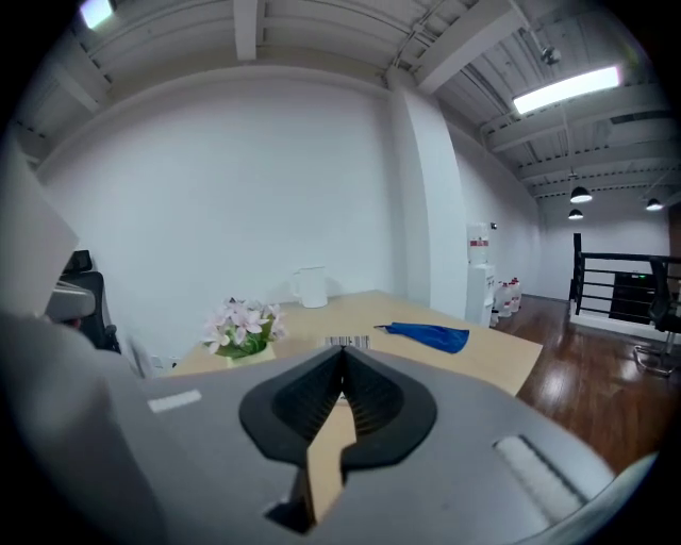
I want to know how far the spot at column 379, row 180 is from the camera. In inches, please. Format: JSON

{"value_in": 44.8}

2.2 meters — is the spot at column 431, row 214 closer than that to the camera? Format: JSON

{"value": true}

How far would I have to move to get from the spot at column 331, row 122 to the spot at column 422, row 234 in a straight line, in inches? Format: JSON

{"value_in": 43.1}

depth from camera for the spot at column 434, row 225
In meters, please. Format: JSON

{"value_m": 1.035}

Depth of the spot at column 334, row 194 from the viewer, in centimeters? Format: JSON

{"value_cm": 103.5}

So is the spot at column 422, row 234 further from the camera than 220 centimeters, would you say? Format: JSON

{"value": false}

